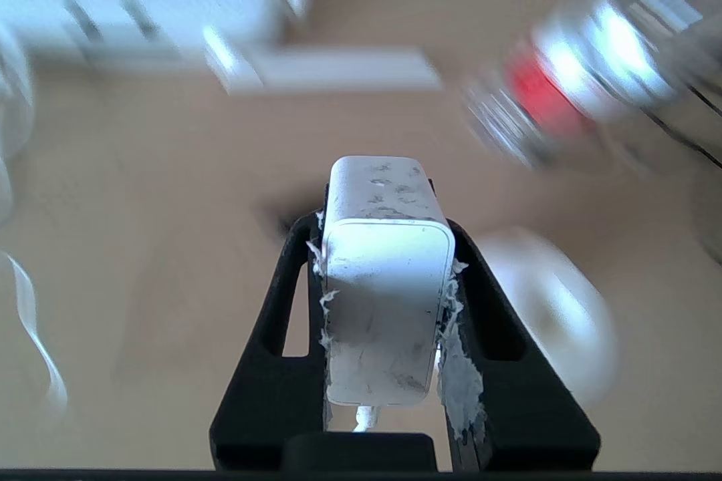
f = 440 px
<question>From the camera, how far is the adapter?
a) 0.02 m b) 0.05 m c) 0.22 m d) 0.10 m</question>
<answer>d</answer>
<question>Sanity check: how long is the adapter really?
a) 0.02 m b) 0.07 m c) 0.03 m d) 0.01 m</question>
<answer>b</answer>
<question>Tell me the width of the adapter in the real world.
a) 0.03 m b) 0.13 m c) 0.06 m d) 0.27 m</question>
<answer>a</answer>
